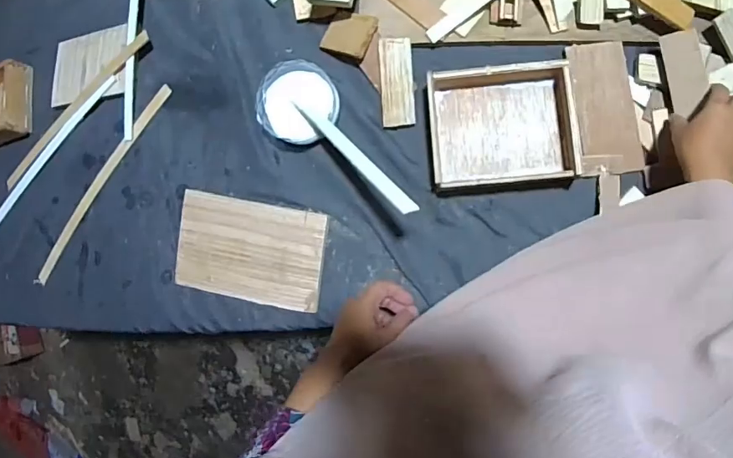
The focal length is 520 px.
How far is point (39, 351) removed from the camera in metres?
1.654

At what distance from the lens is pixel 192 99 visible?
0.631 meters

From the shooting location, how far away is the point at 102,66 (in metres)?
0.637

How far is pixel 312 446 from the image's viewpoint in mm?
267

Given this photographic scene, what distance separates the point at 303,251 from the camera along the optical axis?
589 millimetres

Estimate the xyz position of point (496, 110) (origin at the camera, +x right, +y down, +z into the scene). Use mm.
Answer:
(142, -130, 542)

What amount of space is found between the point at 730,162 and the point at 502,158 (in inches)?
9.63

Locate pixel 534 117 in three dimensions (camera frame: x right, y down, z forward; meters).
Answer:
(0.183, -0.122, 0.534)

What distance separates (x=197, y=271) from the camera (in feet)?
2.026

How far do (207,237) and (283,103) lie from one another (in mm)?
187

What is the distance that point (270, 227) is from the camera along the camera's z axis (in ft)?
1.951

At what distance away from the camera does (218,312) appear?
2.048 feet

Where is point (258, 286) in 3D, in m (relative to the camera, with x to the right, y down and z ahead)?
(-0.129, 0.069, 0.603)

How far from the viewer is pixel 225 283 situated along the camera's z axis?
2.006ft
